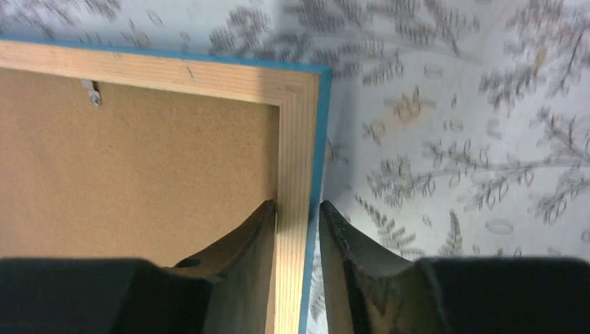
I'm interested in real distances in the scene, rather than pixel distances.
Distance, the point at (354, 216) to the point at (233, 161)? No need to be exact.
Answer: I'd say 7 cm.
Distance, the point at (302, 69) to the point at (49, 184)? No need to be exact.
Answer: I'd say 20 cm.
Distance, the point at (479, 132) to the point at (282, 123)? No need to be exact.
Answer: I'd say 8 cm.
